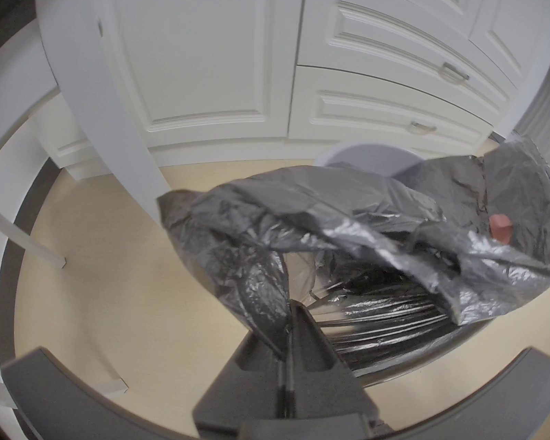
What's the camera's distance to the point at (186, 123)? Use a full sentence. As far as I can tell, the point at (186, 123) is 36.1 cm from the camera.
If I drew a straight line from the point at (186, 123) to the point at (191, 176), how long would it be? Use a full sentence. distance from the point at (186, 123) to the point at (191, 176) is roughly 14.5 cm
I need to know which of the point at (149, 239) and the point at (177, 186) is farther from the camera. Use a full sentence. Between the point at (177, 186) and the point at (149, 239), the one that lies farther from the camera is the point at (177, 186).
For my depth test, please say which of the point at (307, 153) and the point at (414, 68) is the farther object. Use a full sentence. Of the point at (307, 153) and the point at (414, 68), the camera is farther from the point at (307, 153).
Range to the point at (191, 176)? Use a full sentence. Along the camera's viewing axis, the point at (191, 176) is 46.0 cm out.
I want to know how far the point at (323, 88) is from the camera. Use a full sentence. The image puts the point at (323, 88) at a depth of 31.1 cm.
